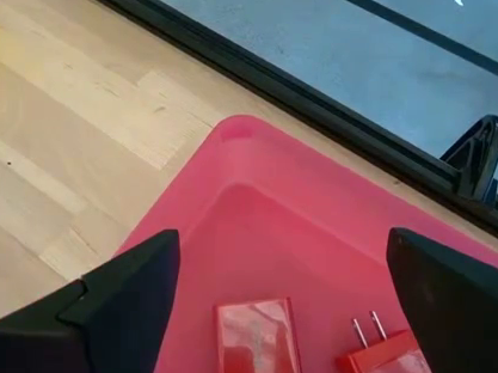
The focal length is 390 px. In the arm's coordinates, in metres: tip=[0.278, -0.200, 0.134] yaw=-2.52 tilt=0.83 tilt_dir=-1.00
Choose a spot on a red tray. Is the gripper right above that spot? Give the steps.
Red tray: at (284, 221)
Going straight down, the gripper lands at: (259, 313)
Offset right in the image: about 0.019 m
Offset up in the image: about 0.065 m
Image right, in the arm's axes = (cos(yaw), sin(yaw)) = (cos(-2.52), sin(-2.52)) = (-0.813, -0.582)
Image up, in the arm's axes = (-sin(yaw), cos(yaw)) = (0.582, -0.813)
Move = offset right * image right + offset up * image up = 0.019 * (-0.813, -0.582) + 0.065 * (0.582, -0.813) = (0.022, -0.064) m
New position = tip + move = (0.278, -0.200) + (0.022, -0.064) = (0.300, -0.264) m
Distance to move = sqrt(0.022^2 + (-0.064)^2) = 0.068 m
Lined up (within 0.02 m)? 0.068 >= 0.02, so no
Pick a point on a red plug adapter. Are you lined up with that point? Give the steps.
Red plug adapter: at (258, 355)
Going straight down, the gripper lands at: (259, 313)
Offset right in the image: about -0.001 m
Offset up in the image: about -0.022 m
Image right, in the arm's axes = (cos(yaw), sin(yaw)) = (cos(-2.52), sin(-2.52)) = (-0.813, -0.582)
Image up, in the arm's axes = (-sin(yaw), cos(yaw)) = (0.582, -0.813)
Move = offset right * image right + offset up * image up = -0.001 * (-0.813, -0.582) + (-0.022) * (0.582, -0.813) = (-0.012, 0.018) m
New position = tip + move = (0.278, -0.200) + (-0.012, 0.018) = (0.266, -0.182) m
Distance to move = sqrt((-0.012)^2 + 0.018^2) = 0.022 m
Lined up (within 0.02 m)? 0.022 >= 0.02, so no
